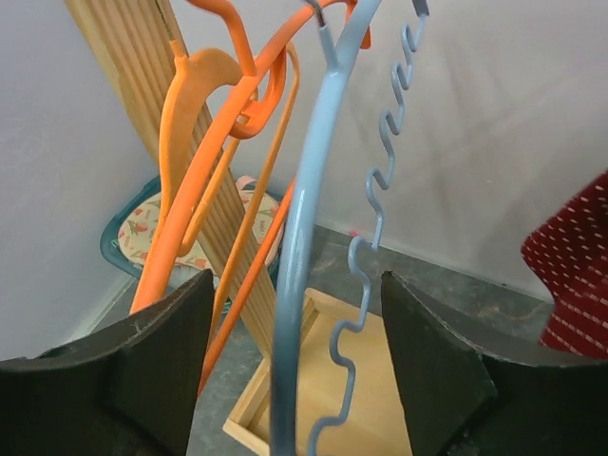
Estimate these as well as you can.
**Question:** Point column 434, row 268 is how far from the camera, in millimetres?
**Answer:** Point column 434, row 268 sits about 646 millimetres away.

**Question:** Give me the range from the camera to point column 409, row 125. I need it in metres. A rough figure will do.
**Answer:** About 0.49 metres.

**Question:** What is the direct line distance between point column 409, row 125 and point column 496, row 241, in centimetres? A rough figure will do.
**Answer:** That's roughly 23 centimetres.

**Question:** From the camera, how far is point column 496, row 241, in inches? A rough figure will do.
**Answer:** That's 22 inches.

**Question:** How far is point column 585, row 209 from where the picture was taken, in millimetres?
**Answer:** Its depth is about 297 millimetres.

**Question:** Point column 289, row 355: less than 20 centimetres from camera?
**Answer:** yes

